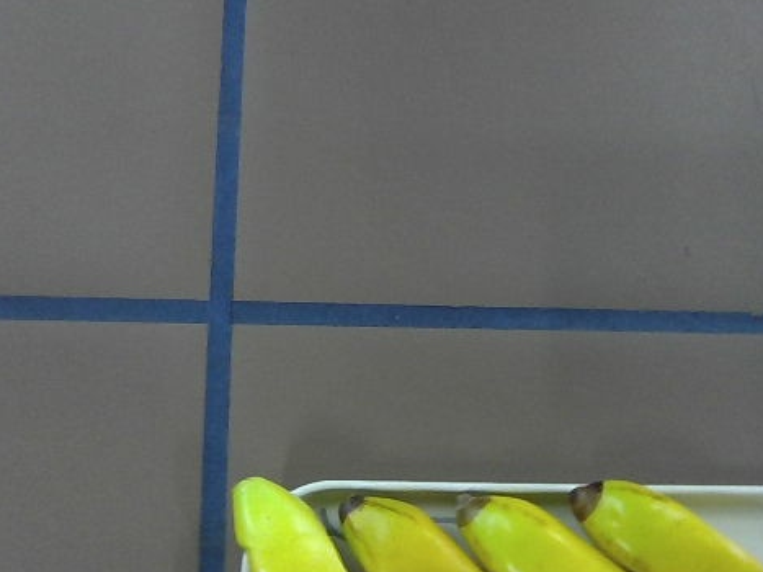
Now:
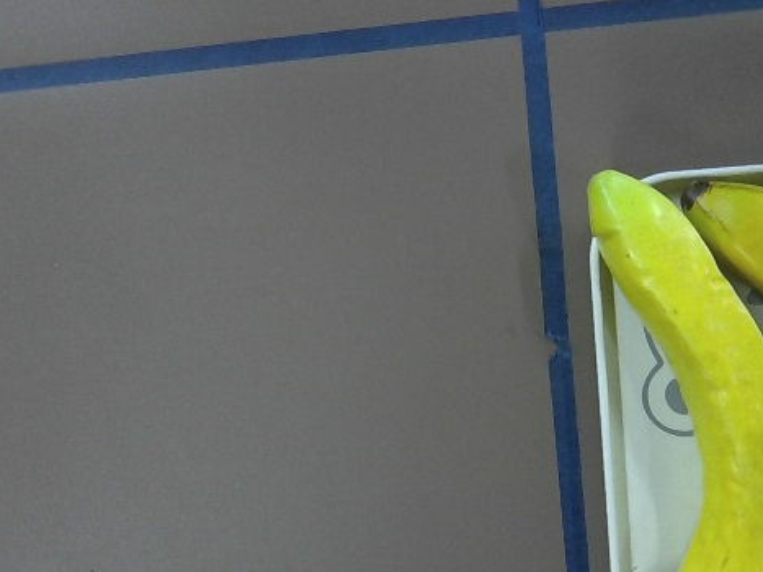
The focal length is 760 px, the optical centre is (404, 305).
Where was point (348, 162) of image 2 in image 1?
[4, 432]
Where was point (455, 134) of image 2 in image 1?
[125, 415]
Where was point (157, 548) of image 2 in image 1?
out of view
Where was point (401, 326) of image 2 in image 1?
out of view
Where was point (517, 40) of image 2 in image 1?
[203, 328]
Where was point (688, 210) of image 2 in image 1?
[340, 525]
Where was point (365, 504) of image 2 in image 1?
out of view
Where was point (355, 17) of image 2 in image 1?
[42, 285]
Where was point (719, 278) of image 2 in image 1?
out of view
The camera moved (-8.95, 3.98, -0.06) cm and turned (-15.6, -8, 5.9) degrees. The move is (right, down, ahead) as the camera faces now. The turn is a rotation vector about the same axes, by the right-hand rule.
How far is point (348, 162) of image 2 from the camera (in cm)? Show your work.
Match in image 1: (4, 432)
Lens distortion: small
With the camera's turn undone = (4, 432) rotated by (15.6, 8, -5.9) degrees = (139, 255)
Disparity in x = 139 - 348 = -209 px
Pixels from centre = 139 - 404 = -265 px
Depth = (focal length × move right - pixels from centre × move ahead) / disparity = (760 × (-8.95) - (-265) × (-0.06)) / (-209) = (-6802 - 15.9) / (-209) = -6817.9 / (-209) = 32.6 cm
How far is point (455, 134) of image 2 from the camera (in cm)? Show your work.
Match in image 1: (125, 415)
Lens distortion: small
With the camera's turn undone = (125, 415) rotated by (15.6, 8, -5.9) degrees = (244, 228)
Disparity in x = 244 - 455 = -211 px
Pixels from centre = 244 - 404 = -160 px
Depth = (focal length × move right - pixels from centre × move ahead) / disparity = (760 × (-8.95) - (-160) × (-0.06)) / (-211) = (-6802 - 9.6) / (-211) = -6811.6 / (-211) = 32.3 cm
